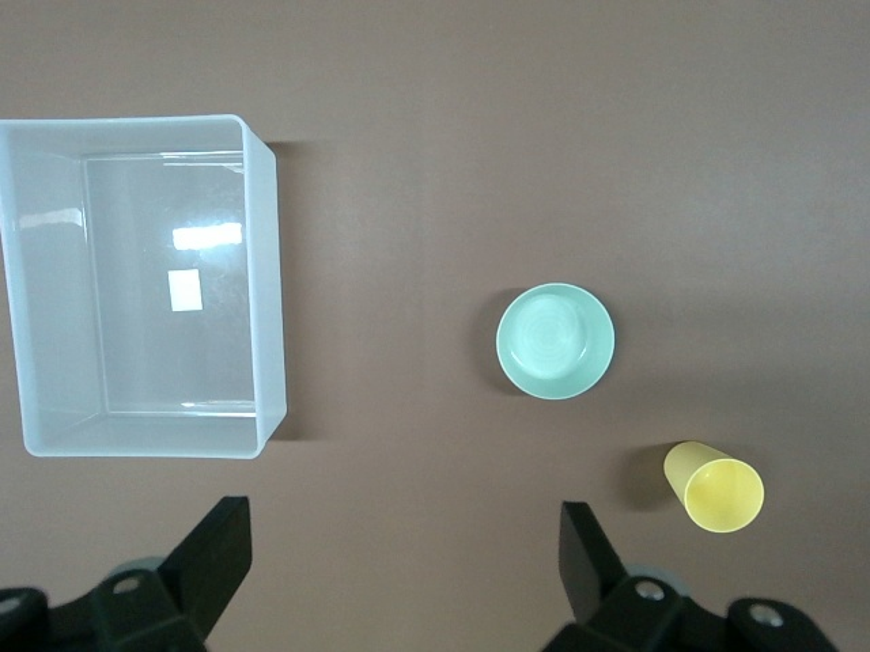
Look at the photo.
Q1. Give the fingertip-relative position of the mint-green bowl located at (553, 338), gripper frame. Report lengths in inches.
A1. 5.3 right, 0.7 up, 16.5 forward

